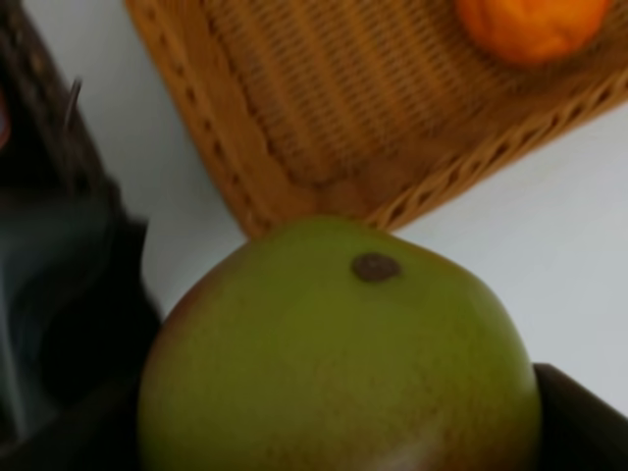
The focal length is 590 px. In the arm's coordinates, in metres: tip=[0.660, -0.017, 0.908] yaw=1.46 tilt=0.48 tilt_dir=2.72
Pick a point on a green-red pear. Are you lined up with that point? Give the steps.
Green-red pear: pixel (334, 364)
Going straight down, the gripper lands at: (337, 384)
Error right in the picture ≈ -0.008 m
Error up in the picture ≈ 0.010 m
Picture right, in the arm's axes = (cos(yaw), sin(yaw)) = (cos(1.46), sin(1.46)) = (0.111, 0.994)
Picture up, in the arm's axes = (-sin(yaw), cos(yaw)) = (-0.994, 0.111)
Move = error right × picture right + error up × picture up = -0.008 × (0.111, 0.994) + 0.010 × (-0.994, 0.111) = (-0.011, -0.007) m
Target = tip + move = (0.660, -0.017) + (-0.011, -0.007) = (0.649, -0.024) m
Length of the move = √((-0.011)² + (-0.007)²) = 0.013 m
Lined up (within 0.02 m)? 0.013 < 0.02, so yes
